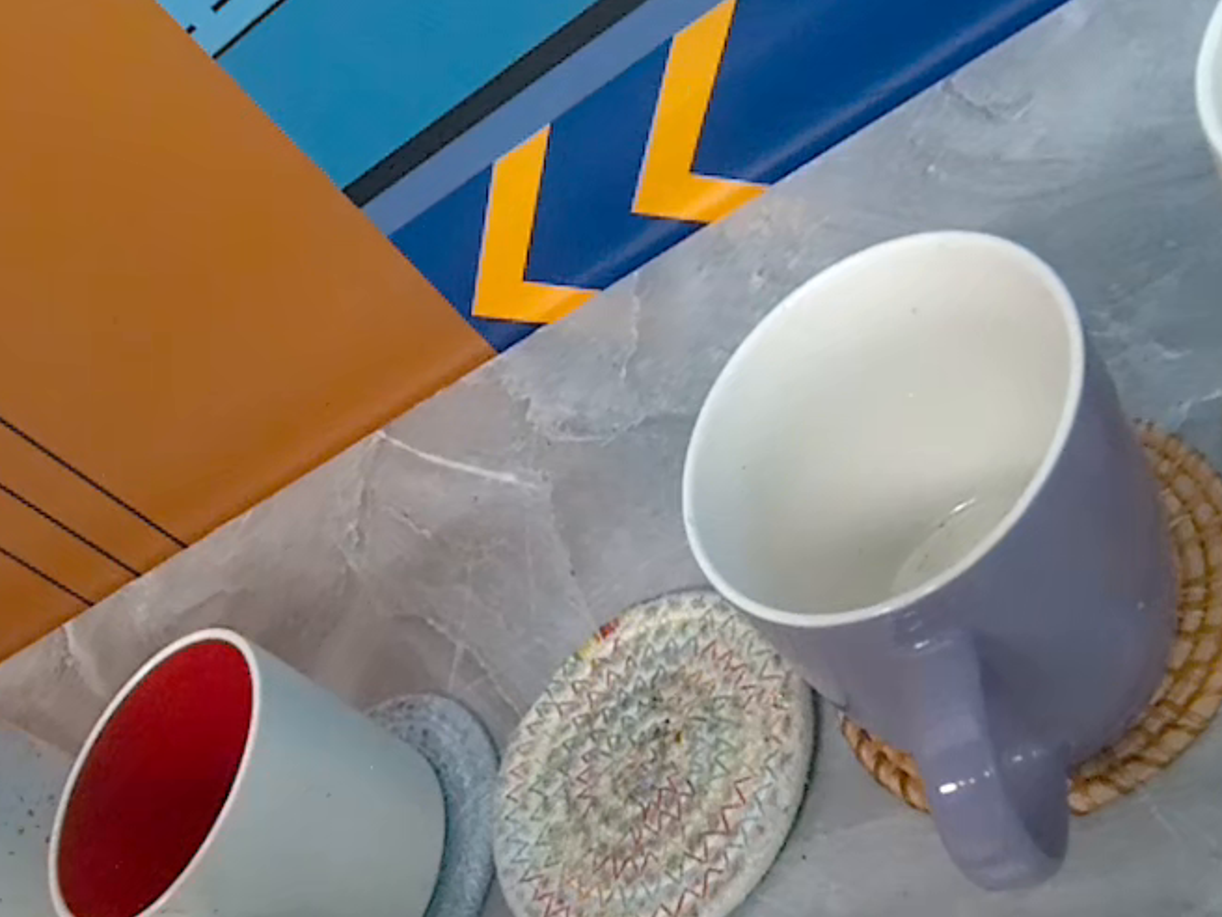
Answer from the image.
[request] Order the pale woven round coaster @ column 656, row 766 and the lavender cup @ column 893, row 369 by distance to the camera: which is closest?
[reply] The lavender cup.
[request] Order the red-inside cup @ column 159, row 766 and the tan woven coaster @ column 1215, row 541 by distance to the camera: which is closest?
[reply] The tan woven coaster.
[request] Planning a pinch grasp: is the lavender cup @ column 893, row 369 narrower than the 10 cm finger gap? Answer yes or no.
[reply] Yes.
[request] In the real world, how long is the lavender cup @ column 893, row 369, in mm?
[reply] Roughly 113 mm.
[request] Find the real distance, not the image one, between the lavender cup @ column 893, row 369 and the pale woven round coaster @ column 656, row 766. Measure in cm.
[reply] Roughly 12.8 cm.
